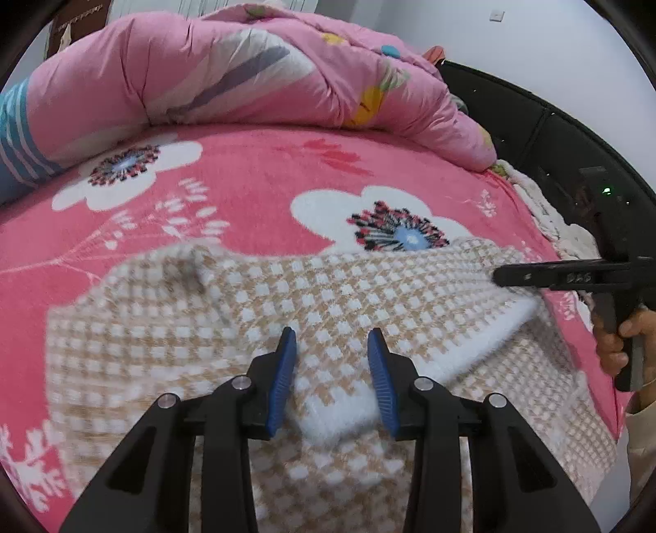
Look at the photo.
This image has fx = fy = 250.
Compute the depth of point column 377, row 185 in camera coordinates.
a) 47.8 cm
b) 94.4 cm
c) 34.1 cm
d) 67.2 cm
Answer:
c) 34.1 cm
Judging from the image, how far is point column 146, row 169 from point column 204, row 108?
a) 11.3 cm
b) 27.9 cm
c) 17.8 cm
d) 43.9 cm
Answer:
c) 17.8 cm
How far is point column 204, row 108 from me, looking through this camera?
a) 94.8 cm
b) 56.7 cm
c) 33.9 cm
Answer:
c) 33.9 cm
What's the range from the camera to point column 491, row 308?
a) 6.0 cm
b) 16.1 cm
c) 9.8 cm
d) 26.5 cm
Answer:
b) 16.1 cm
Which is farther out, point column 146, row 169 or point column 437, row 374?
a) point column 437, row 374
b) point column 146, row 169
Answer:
b) point column 146, row 169
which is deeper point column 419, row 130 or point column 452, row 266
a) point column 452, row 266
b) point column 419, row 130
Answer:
b) point column 419, row 130
